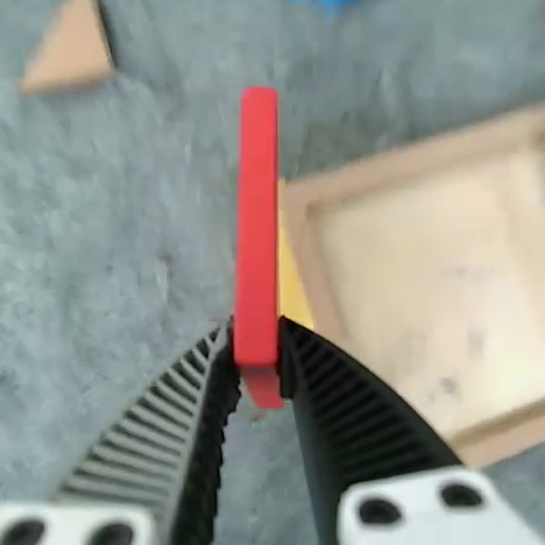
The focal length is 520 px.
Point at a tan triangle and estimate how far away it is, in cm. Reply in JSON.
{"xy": [72, 56], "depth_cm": 18.5}
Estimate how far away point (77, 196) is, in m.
0.191
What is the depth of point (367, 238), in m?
0.191
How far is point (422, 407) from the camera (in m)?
0.197
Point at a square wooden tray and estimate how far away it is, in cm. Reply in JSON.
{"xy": [445, 266], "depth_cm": 19.1}
